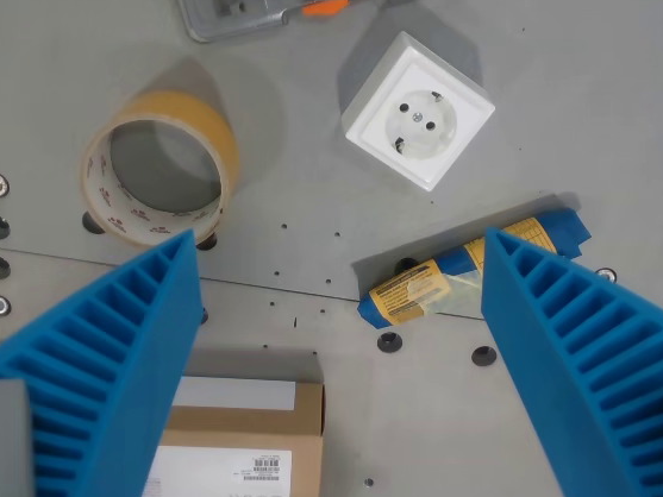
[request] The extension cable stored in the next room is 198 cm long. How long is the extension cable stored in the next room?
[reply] The extension cable is 198 cm long.
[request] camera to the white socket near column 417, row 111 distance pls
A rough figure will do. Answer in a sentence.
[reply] Its depth is about 41 centimetres.
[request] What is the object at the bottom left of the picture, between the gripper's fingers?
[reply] It is a brown cardboard box with white labels.
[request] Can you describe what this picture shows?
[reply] A gripper with blue ribbed fingers is above a grey surface holding a roll of tape, a white power socket, a blue package with yellow labels, a cardboard box and part of a grey object at the top edge.
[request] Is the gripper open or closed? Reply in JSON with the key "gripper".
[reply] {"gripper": "open"}
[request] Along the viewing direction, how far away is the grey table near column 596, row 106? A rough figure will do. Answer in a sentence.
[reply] Its depth is about 44 centimetres.
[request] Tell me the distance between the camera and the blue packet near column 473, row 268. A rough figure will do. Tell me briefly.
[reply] Maybe 46 centimetres.
